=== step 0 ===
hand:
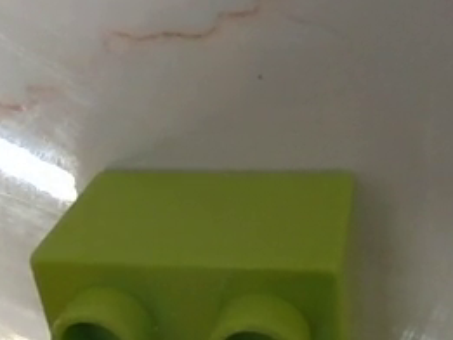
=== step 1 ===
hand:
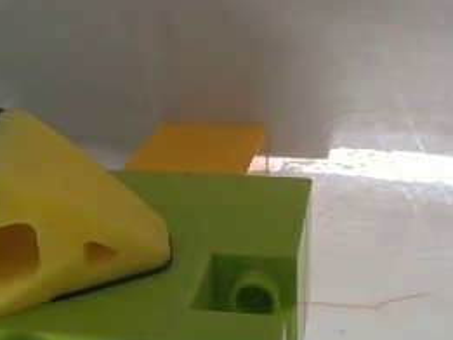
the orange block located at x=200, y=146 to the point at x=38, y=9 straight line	2.4 inches
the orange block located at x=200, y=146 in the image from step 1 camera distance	7.5 inches
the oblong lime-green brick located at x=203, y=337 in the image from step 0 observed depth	2.8 inches
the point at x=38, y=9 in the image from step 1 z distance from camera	7.7 inches
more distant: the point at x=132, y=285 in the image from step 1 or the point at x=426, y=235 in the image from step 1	The point at x=426, y=235 in the image from step 1
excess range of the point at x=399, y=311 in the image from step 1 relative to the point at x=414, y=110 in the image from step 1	1.2 inches
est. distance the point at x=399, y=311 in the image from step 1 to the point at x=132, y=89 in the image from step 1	4.3 inches
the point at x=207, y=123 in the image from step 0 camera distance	3.1 inches
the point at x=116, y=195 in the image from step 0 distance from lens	3.2 inches
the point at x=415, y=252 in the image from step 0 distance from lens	3.2 inches
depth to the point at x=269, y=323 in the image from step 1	4.2 inches
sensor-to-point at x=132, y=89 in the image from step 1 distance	7.9 inches
